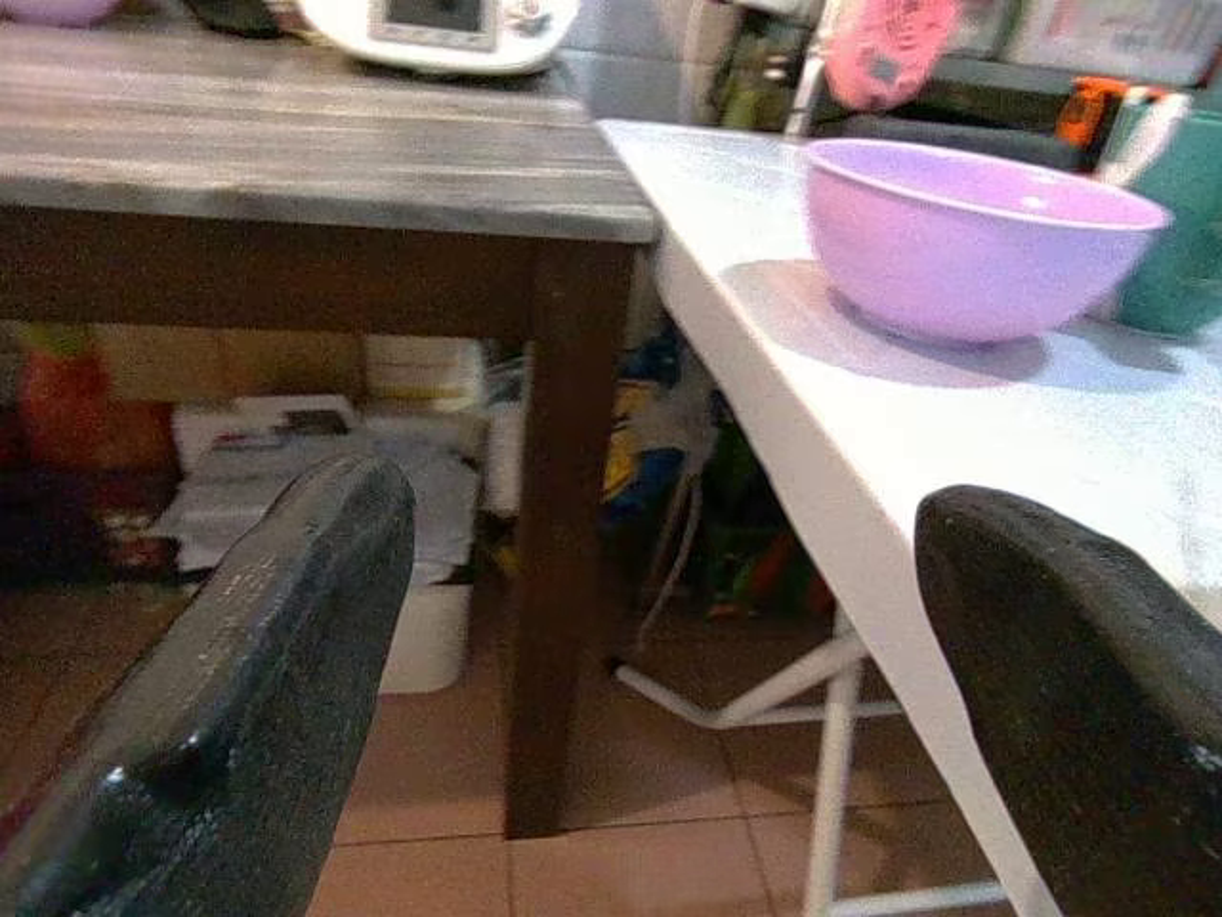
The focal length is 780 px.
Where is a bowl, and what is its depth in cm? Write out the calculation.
Pixel: (948, 243)
Edges: (809, 226), (1128, 271)
Apparent size = √((1128 - 809)² + (271 - 226)²) = 322 px
True size ≈ 12.2 cm
Depth = focal length · true size / apparent size = 780 · 12.2 / 322 = 29.6 cm
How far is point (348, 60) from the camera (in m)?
0.775
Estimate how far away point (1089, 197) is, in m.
0.349
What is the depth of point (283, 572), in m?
0.069
